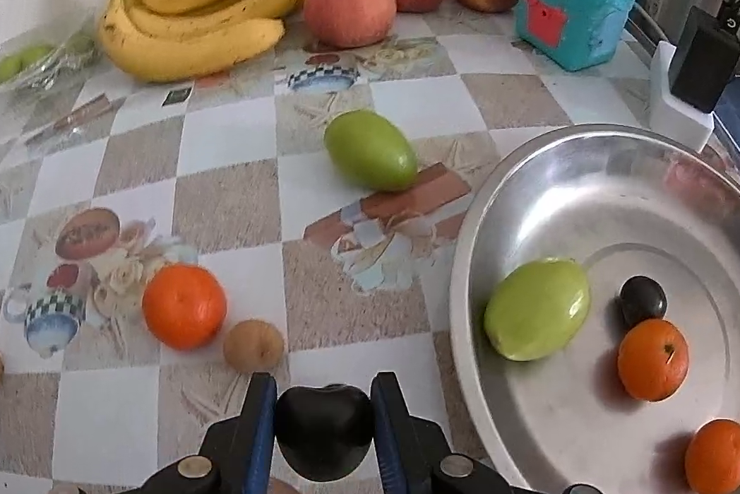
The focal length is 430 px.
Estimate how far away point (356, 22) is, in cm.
28.4
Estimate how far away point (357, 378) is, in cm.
19.0
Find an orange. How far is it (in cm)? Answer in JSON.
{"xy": [185, 300], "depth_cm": 18.7}
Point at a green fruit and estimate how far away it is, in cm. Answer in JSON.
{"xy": [538, 307], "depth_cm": 15.8}
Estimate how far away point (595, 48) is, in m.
0.254
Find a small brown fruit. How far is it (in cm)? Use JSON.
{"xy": [251, 345], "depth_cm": 18.5}
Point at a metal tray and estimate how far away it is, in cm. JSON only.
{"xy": [624, 201], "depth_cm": 20.9}
